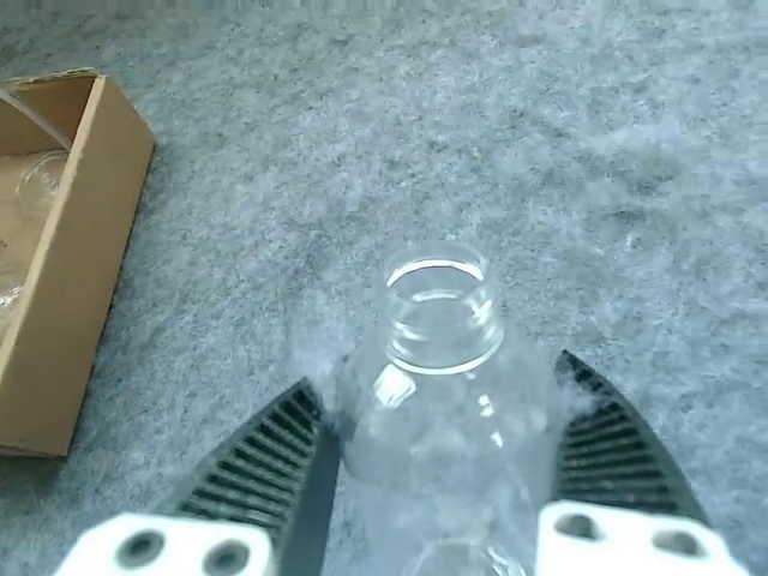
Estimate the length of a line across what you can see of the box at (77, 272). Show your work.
Actual span ≈ 14.2 cm
Edges: (77, 71), (77, 417)
Span in the image = 417 - 71 = 346 px
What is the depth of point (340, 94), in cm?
25.4
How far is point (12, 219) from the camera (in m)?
0.260
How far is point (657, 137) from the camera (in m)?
0.212
